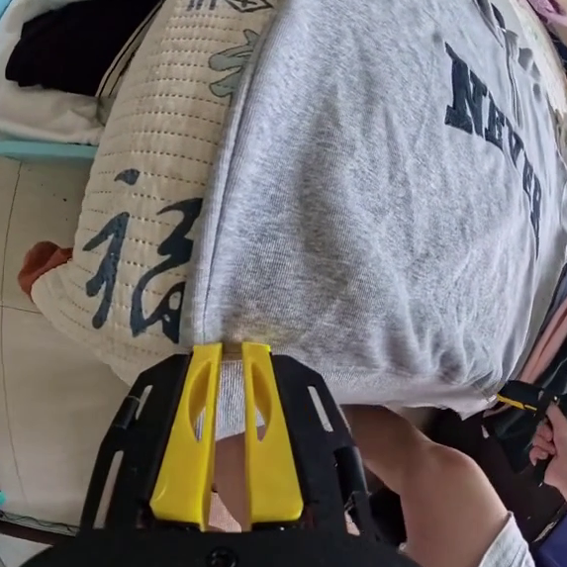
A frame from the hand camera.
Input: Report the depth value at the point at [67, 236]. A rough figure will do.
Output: Roughly 22 in from the viewpoint.
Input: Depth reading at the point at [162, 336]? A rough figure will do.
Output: Around 6 in.
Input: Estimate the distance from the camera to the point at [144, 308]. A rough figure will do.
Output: Roughly 6 in.
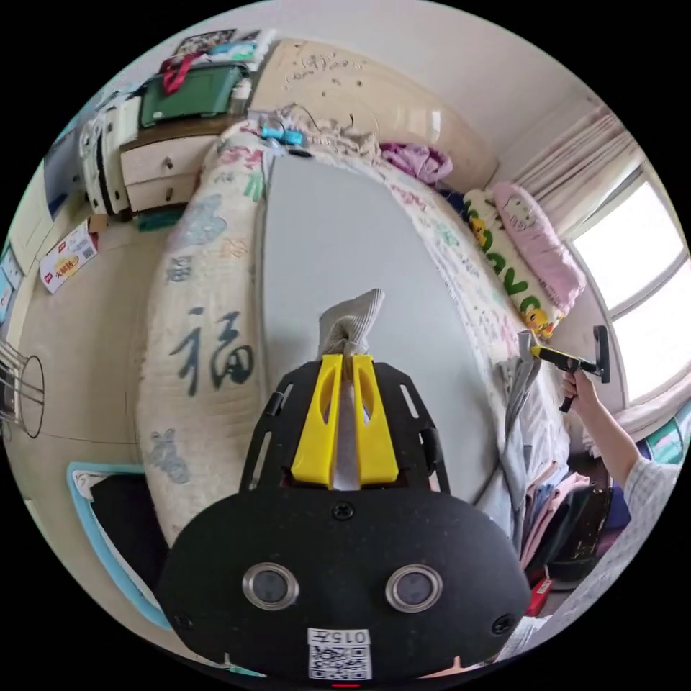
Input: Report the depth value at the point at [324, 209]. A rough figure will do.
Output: Roughly 15 in from the viewpoint.
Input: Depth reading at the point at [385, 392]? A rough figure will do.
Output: Around 4 in.
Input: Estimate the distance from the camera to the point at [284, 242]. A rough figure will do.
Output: Roughly 12 in.
